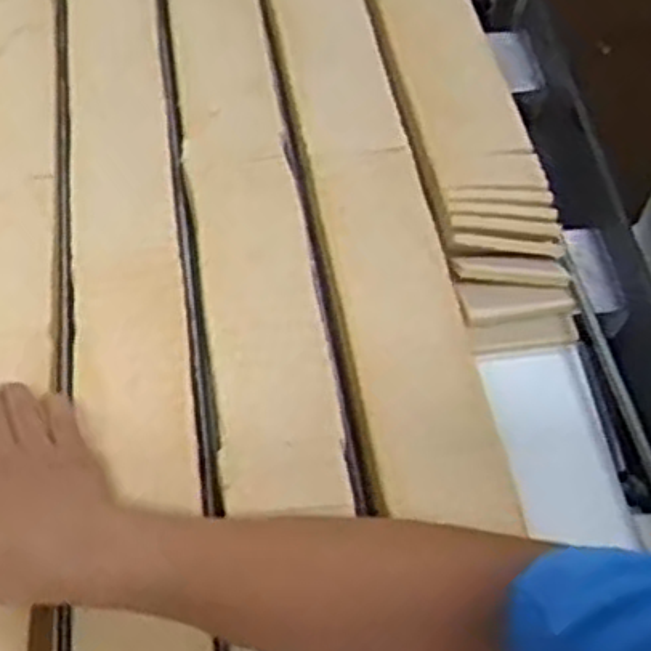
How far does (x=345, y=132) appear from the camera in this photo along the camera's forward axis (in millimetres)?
709

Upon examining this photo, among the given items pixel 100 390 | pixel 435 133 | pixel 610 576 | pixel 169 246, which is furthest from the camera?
pixel 435 133

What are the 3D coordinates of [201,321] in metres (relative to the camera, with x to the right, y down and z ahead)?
(-0.083, -0.003, 0.616)

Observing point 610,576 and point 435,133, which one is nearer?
point 610,576

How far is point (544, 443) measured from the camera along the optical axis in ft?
2.152

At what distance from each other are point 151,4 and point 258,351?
359 millimetres

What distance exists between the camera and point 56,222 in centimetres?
64.7

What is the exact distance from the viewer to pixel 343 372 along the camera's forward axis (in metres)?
0.601

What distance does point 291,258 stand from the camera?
2.116ft

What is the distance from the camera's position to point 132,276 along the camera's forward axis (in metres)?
0.626

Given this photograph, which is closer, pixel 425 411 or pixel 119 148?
pixel 425 411

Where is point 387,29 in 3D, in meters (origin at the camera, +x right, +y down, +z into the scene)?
(0.047, -0.241, 0.787)

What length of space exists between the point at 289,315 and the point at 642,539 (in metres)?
0.262

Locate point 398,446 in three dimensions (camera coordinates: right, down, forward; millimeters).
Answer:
(42, 73, 574)

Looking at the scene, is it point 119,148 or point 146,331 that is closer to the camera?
point 146,331

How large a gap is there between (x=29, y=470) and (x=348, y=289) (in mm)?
249

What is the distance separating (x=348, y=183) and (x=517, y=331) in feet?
0.515

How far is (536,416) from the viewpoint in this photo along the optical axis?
664 mm

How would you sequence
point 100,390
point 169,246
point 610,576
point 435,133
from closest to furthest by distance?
point 610,576 < point 100,390 < point 169,246 < point 435,133

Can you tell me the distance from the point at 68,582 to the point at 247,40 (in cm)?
48.6

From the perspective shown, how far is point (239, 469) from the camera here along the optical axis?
55.7cm

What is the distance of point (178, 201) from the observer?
2.211 feet

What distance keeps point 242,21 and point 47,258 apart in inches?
11.11
